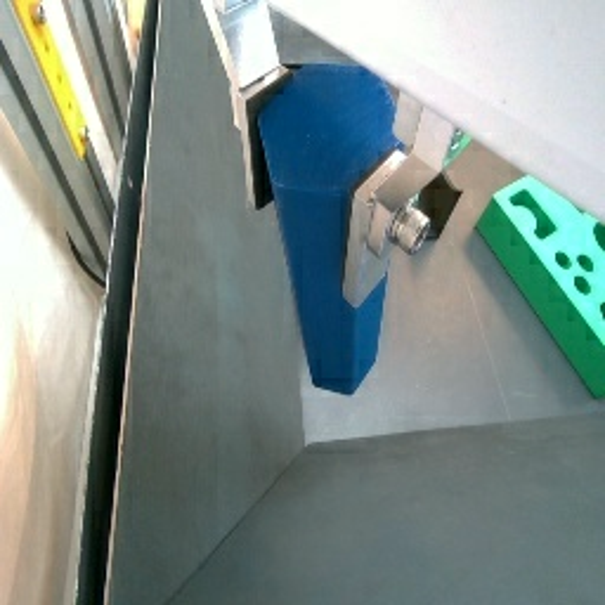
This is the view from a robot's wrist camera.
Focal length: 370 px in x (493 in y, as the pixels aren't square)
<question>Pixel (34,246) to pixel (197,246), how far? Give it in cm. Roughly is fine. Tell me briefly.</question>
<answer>They're about 17 cm apart.</answer>
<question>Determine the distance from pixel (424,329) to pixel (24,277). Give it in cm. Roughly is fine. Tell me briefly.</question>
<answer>roughly 44 cm</answer>
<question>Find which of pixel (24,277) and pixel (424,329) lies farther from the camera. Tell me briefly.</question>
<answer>Probably pixel (424,329).</answer>
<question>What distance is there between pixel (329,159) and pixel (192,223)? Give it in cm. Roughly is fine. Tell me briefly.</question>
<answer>Looks like 27 cm.</answer>
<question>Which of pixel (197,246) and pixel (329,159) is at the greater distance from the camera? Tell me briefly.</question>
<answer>I think pixel (197,246).</answer>
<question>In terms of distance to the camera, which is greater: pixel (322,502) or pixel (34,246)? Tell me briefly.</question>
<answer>Farther: pixel (34,246)</answer>
